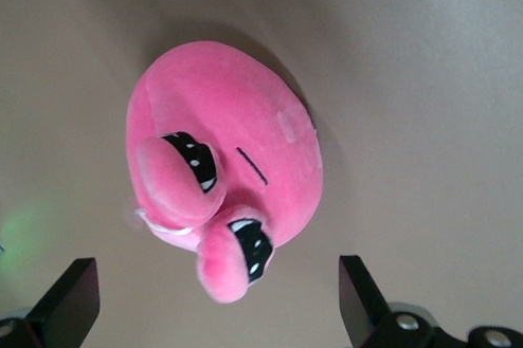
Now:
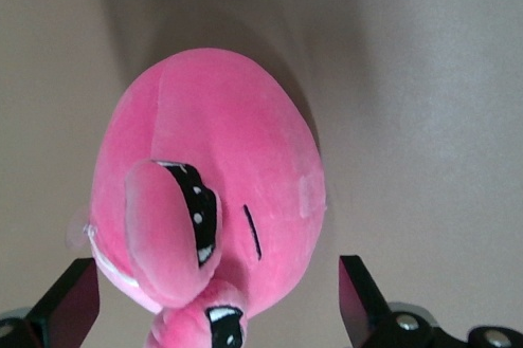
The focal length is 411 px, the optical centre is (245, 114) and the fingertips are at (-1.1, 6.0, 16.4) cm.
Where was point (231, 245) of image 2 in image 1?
[238, 179]
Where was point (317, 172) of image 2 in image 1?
[294, 106]
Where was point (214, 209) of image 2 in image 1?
[210, 155]
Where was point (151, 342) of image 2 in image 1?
[200, 259]
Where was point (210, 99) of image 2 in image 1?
[184, 82]
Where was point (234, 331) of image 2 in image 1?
[259, 236]
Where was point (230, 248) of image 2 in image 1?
[237, 181]
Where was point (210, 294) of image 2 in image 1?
[228, 215]
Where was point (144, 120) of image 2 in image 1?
[145, 116]
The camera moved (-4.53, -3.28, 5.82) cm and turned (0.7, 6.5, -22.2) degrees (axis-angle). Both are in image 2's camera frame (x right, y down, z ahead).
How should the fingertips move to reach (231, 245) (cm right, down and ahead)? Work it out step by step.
Same point in image 1: (238, 179)
Lens distortion: small
Without the rotation = (238, 179) rotated by (-0.7, -6.5, 22.2) degrees = (167, 168)
Parallax in y = 168 - 245 = -77 px
Pixels from centre = 168 - 114 = 54 px
Depth = (focal length * move down - pixels from centre * move ahead) / parallax = (411 * (-3.28) - 54 * 5.82) / (-77) = (-1348.08 - 314.28) / (-77) = -1662.36 / (-77) = 21.6 cm
Right of the camera = (x - centre x) * depth / focal length = (231 - 245) * 21.6 / 411 = -0.7 cm
Down from the camera = (y - centre y) * depth / focal length = (245 - 114) * 21.6 / 411 = 6.9 cm
Offset = (right, down, depth) - fingertips = (-0.7, 6.9, 21.6) - (-1.1, 6.0, 16.4) = (0.4, 0.9, 5.2) cm
Would closing now pinch that exact spot? no
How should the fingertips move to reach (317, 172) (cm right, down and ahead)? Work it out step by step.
Same point in image 1: (294, 106)
Lens distortion: small
Without the rotation = (294, 106) rotated by (-0.7, -6.5, 22.2) degrees = (247, 121)
Parallax in x = 247 - 317 = -70 px
Pixels from centre = 247 - 245 = 2 px
Depth = (focal length * move right - pixels from centre * move ahead) / parallax = (411 * (-4.53) - 2 * 5.82) / (-70) = (-1861.83 - 11.64) / (-70) = -1873.47 / (-70) = 26.8 cm
Right of the camera = (x - centre x) * depth / focal length = (317 - 245) * 26.8 / 411 = 4.7 cm
Down from the camera = (y - centre y) * depth / focal length = (172 - 114) * 26.8 / 411 = 3.8 cm
Offset = (right, down, depth) - fingertips = (4.7, 3.8, 26.8) - (-1.1, 6.0, 16.4) = (5.8, -2.2, 10.4) cm
Would closing now pinch that exact spot? no
